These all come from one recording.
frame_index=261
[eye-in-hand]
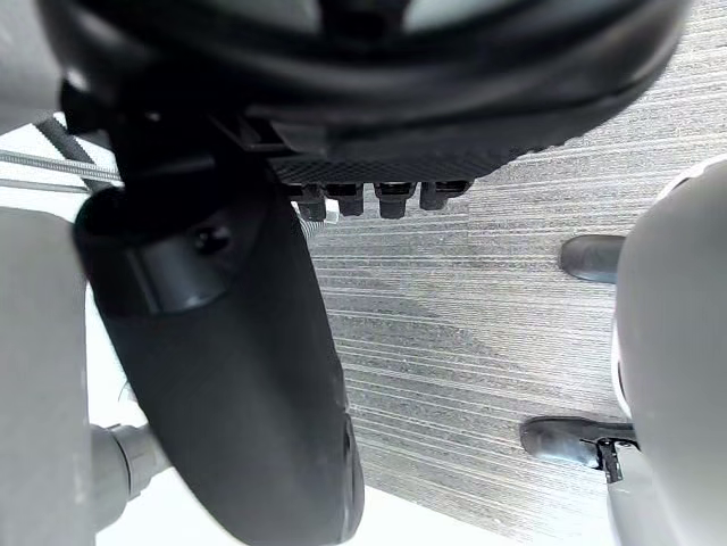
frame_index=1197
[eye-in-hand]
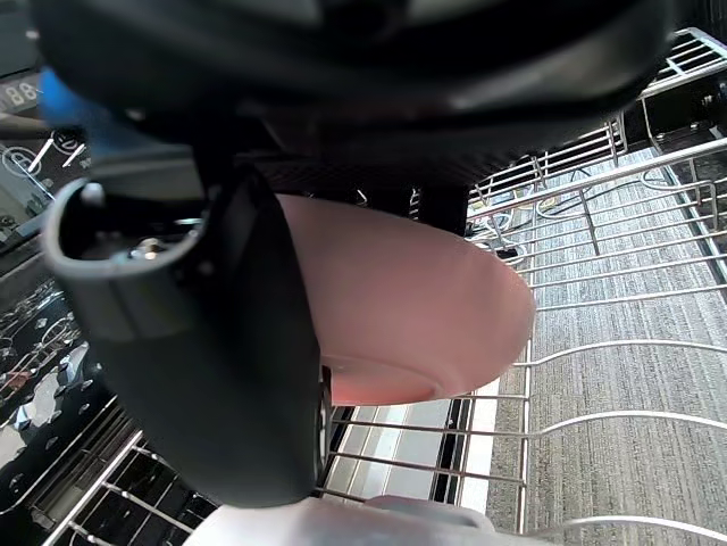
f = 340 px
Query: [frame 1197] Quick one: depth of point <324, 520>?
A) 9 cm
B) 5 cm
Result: A) 9 cm
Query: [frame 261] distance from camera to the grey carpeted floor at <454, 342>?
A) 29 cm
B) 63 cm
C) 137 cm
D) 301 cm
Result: B) 63 cm
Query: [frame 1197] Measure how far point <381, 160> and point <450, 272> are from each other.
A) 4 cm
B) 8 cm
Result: A) 4 cm
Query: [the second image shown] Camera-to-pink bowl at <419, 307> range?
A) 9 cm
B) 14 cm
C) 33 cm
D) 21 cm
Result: A) 9 cm
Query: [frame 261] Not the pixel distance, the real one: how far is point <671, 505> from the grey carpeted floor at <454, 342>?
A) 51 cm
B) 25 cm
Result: A) 51 cm
